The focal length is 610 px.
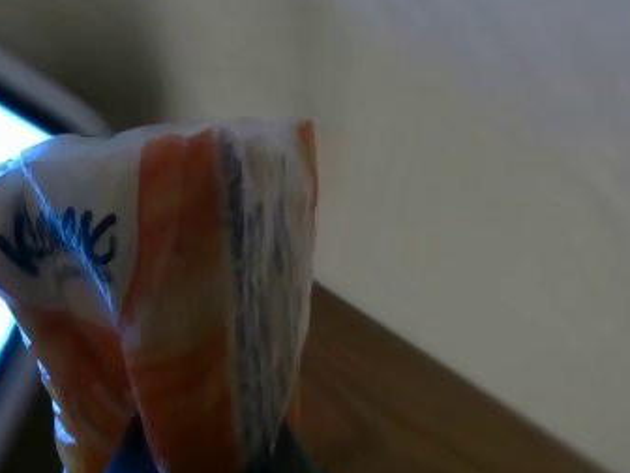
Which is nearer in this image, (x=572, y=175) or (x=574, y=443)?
(x=572, y=175)

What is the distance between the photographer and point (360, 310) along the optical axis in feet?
1.12

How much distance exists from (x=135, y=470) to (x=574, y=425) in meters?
0.42

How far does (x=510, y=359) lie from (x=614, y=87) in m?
0.21

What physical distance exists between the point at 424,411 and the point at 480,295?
113 millimetres

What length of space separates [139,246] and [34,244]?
0.067 ft

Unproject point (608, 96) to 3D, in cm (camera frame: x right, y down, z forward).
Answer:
(8.1, -4.0, 19.2)

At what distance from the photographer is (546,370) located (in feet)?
1.20

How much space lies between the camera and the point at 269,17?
0.598 feet

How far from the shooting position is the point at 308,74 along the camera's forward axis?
199 mm

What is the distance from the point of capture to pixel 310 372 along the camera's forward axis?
1.053 ft

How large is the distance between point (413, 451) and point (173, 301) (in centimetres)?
33.4

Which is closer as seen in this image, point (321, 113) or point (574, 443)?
point (321, 113)

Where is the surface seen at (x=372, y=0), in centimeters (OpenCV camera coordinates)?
(1.5, -6.5, 17.4)

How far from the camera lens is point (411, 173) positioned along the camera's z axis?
23.3cm

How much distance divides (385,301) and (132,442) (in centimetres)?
25.5

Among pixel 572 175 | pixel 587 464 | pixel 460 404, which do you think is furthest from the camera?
pixel 587 464

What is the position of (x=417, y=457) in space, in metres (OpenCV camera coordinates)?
(0.057, 0.129, 0.371)

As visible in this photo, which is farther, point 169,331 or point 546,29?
point 546,29

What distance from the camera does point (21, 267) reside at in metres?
0.08

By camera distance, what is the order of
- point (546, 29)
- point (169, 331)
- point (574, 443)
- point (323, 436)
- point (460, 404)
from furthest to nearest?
point (574, 443) → point (460, 404) → point (323, 436) → point (546, 29) → point (169, 331)

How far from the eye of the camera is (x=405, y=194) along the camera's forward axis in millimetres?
245

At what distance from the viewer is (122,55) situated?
0.667ft
